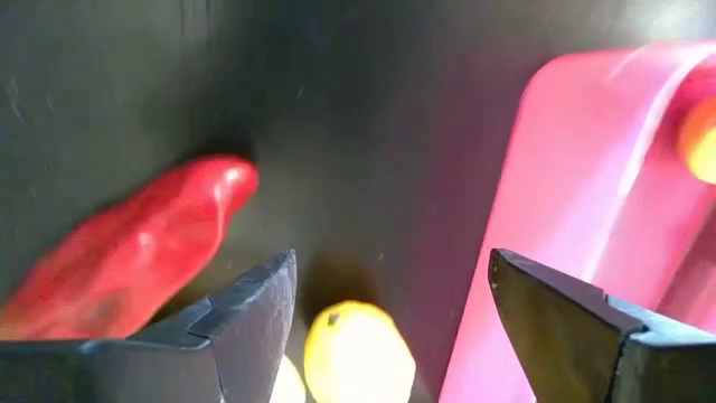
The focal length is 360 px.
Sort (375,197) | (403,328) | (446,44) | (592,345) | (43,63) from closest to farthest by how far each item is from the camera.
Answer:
(592,345) < (43,63) < (446,44) < (375,197) < (403,328)

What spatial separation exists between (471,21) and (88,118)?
0.15 m

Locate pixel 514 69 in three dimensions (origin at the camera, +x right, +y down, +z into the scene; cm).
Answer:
(6.7, -6.0, 16.2)

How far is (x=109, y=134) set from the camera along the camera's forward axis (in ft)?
0.42

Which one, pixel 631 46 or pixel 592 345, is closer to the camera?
pixel 592 345

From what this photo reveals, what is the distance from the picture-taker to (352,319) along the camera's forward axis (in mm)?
167

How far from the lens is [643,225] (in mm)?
231

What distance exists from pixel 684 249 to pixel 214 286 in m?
0.30

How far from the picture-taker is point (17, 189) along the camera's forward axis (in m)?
0.13

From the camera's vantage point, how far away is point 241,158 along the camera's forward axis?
0.14 m

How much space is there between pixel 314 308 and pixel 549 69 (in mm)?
156

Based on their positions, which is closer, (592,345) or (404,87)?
(592,345)

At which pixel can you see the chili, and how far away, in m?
(123,263), 0.118 m

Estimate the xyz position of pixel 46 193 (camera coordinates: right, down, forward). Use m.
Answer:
(-0.115, -0.004, 0.130)

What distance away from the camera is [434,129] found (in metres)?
0.16

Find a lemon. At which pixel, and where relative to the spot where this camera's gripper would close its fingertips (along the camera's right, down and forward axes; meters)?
(358, 353), offset (-0.013, 0.047, 0.051)

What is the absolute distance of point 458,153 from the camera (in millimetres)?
172

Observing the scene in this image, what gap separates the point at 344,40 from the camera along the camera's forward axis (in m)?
0.14

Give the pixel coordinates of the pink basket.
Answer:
(592,202)

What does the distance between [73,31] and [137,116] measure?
0.03m
